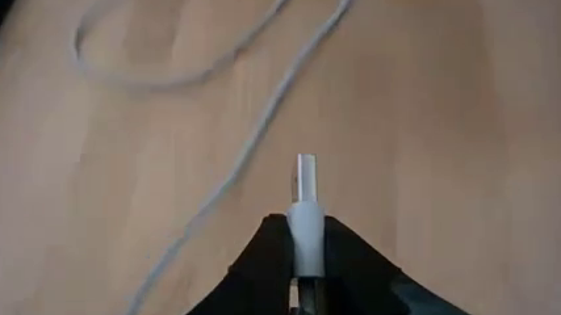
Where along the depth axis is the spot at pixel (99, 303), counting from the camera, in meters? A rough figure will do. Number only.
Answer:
0.19
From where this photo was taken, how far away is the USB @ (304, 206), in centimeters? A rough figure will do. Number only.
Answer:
10
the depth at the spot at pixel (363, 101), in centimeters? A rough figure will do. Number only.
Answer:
21
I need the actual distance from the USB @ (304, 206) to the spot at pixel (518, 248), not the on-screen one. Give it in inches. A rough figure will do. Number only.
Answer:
4
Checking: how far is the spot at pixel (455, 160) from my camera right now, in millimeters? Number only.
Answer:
184
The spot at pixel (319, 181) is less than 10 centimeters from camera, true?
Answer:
no
